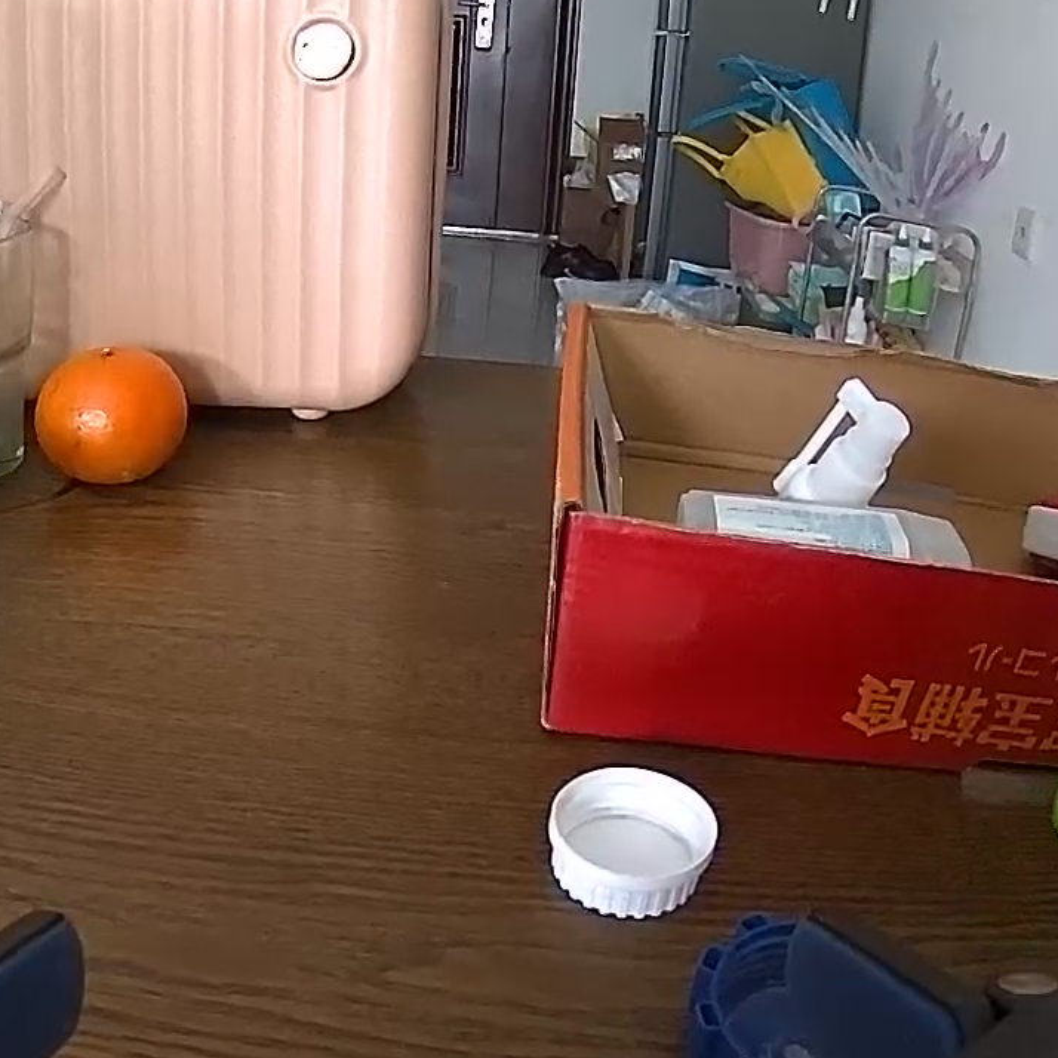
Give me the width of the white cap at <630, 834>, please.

About 0.04 metres.

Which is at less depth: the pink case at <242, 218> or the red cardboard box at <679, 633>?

The red cardboard box.

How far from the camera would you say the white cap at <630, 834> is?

About 0.27 metres.

